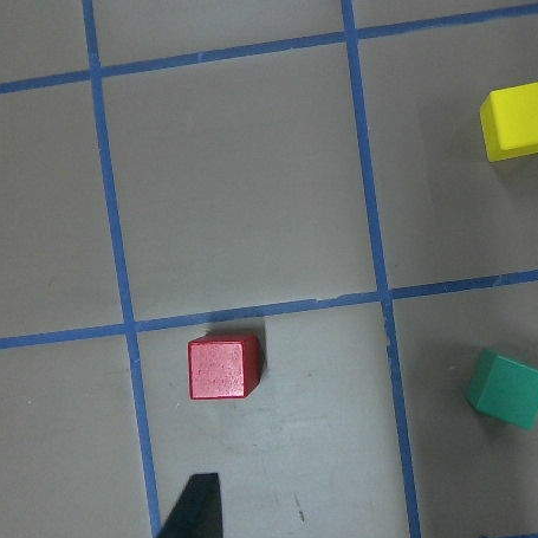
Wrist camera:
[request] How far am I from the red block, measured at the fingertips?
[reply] My estimate: 0.315 m.
